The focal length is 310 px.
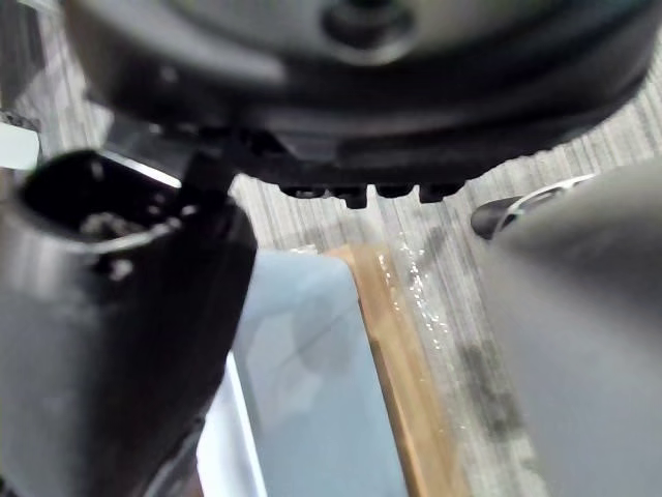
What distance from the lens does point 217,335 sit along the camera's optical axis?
71 mm

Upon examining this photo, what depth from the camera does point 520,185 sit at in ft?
1.853

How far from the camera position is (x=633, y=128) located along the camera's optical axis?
1.634 ft

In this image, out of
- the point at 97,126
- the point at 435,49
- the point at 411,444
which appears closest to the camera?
the point at 435,49

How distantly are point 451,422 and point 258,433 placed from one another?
22.76 inches

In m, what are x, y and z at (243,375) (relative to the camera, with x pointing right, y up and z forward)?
(-0.066, -0.084, 0.218)

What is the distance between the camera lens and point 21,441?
5.0cm

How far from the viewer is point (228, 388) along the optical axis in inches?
8.11

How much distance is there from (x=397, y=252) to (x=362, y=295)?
158mm

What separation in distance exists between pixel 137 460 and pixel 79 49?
7.2 cm

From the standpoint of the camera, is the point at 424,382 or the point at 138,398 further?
the point at 424,382

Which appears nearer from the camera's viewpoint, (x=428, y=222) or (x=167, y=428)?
(x=167, y=428)

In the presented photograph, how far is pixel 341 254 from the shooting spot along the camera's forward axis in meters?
0.530

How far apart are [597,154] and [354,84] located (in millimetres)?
657

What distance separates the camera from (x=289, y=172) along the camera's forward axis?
70mm

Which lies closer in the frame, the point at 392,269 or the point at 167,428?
the point at 167,428

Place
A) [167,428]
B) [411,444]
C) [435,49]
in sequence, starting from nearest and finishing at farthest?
1. [435,49]
2. [167,428]
3. [411,444]

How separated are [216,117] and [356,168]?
29 mm

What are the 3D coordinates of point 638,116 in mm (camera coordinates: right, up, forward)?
(480, 222, 493)

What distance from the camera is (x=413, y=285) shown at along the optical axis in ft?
2.160

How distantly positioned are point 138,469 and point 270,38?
0.264 ft

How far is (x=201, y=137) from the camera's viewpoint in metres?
0.055

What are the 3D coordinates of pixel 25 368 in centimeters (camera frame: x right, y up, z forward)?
(-4.9, -1.7, 4.8)
